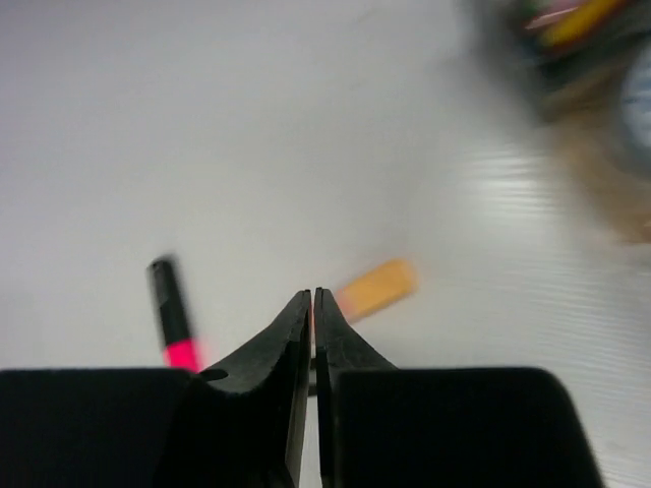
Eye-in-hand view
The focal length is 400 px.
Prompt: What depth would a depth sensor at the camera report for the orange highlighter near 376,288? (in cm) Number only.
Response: 25

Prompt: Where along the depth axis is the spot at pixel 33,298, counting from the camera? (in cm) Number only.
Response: 41

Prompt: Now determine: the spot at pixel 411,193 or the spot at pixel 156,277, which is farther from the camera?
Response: spot at pixel 156,277

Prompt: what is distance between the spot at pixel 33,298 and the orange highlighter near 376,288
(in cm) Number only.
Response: 37

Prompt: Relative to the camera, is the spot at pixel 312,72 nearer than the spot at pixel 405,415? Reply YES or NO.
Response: NO

